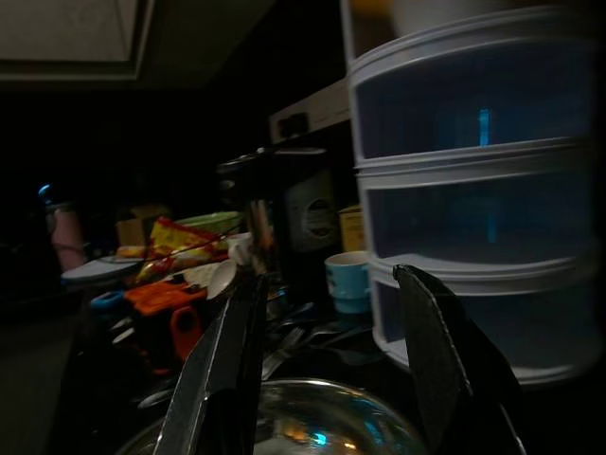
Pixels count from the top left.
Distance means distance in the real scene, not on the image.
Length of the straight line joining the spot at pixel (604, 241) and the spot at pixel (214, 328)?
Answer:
48.1 cm
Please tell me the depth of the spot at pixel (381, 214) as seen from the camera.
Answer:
42.4 cm
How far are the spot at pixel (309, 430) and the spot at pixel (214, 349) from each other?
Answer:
19.2 cm
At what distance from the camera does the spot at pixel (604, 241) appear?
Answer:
41.5 cm
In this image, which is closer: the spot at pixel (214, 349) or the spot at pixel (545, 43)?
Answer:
the spot at pixel (214, 349)
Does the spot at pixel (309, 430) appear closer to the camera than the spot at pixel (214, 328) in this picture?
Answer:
nope
